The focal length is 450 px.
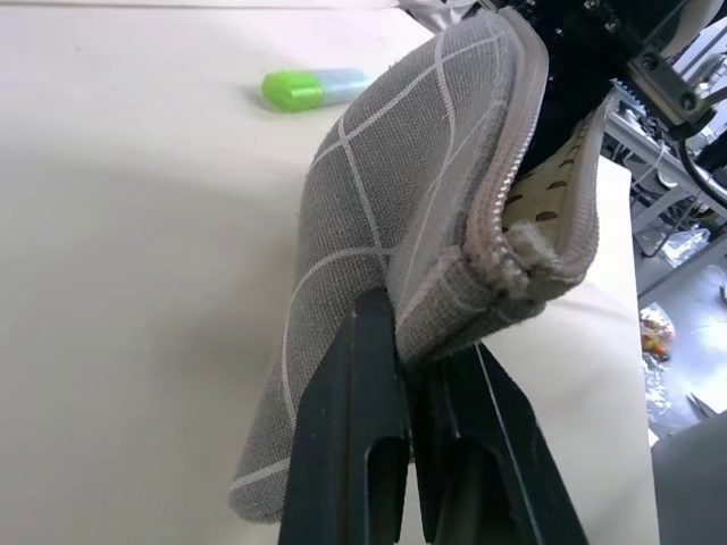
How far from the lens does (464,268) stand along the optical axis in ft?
0.192

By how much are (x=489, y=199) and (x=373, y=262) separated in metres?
0.047

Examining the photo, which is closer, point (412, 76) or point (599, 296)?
point (412, 76)

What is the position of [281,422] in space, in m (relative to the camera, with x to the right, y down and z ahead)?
(-0.018, 0.032, 0.098)

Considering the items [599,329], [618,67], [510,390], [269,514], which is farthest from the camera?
[599,329]

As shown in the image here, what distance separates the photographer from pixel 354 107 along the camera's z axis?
0.416 ft

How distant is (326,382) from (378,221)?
0.056 metres

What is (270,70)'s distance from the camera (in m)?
0.351

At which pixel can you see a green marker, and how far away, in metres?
[311, 86], 0.317 metres

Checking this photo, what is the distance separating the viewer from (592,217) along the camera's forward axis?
0.072 m

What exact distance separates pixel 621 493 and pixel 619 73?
205mm

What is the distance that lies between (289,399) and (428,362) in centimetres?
4.5

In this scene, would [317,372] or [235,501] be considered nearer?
[317,372]

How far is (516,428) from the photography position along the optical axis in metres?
0.060

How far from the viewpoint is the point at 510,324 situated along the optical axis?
0.063 m

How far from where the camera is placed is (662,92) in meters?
0.140

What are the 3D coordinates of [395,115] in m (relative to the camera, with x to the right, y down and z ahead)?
(0.009, -0.042, 0.118)

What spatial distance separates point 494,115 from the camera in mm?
81
